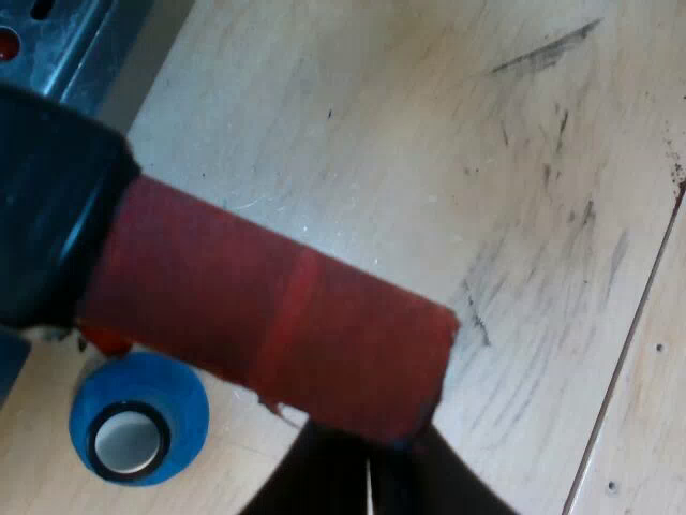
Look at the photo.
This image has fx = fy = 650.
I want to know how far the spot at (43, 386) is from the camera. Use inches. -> 9.8 inches
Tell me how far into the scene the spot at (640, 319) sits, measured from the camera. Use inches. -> 12.5 inches
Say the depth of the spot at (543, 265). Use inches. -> 12.1 inches
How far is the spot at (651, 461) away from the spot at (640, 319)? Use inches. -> 2.6 inches
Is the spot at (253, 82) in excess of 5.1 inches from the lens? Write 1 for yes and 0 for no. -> 1
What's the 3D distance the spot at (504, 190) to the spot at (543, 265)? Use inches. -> 1.6 inches
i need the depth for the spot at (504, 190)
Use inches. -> 12.0 inches
